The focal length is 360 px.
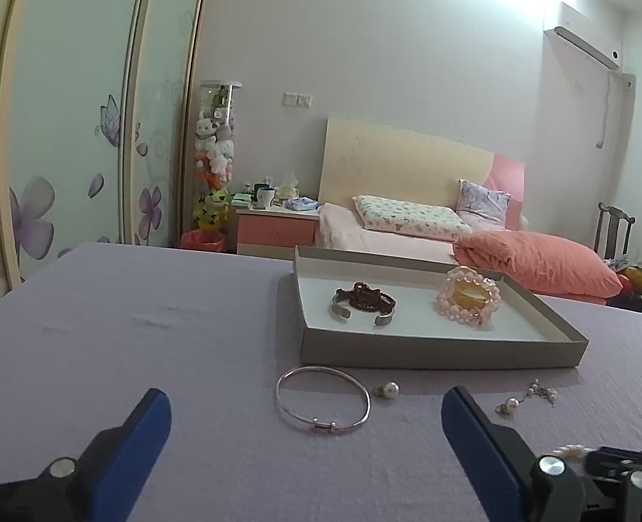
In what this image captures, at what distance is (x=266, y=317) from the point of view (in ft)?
1.156

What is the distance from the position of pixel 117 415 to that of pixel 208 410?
0.064m

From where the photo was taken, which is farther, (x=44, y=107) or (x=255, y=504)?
(x=44, y=107)

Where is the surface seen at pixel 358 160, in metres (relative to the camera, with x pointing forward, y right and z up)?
(2.235, 0.240, 0.640)

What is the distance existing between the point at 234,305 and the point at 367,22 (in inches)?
91.72

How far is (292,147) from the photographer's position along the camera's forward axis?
87.96 inches

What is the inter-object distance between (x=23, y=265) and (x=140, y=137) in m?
0.898

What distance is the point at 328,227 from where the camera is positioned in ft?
6.276

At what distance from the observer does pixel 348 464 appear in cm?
19.5

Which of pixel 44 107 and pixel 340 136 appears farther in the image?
pixel 340 136

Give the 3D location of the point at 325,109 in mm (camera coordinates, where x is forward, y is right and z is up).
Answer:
(2172, 32, 970)

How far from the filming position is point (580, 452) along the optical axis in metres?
0.196

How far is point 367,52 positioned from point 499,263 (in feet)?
5.258

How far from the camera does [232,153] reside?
2.057m

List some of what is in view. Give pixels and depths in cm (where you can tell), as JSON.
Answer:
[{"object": "grey tray", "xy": [444, 351], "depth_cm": 29.5}, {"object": "silver bangle", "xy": [322, 407]}, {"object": "dark red bracelet", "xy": [364, 301]}, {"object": "pink bead bracelet", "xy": [469, 301]}, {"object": "loose pearl", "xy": [390, 390], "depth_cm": 26.0}, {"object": "bedside table", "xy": [277, 224], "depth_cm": 202.3}]

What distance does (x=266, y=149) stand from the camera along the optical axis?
2224 mm

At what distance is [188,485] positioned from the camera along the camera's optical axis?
0.161 m
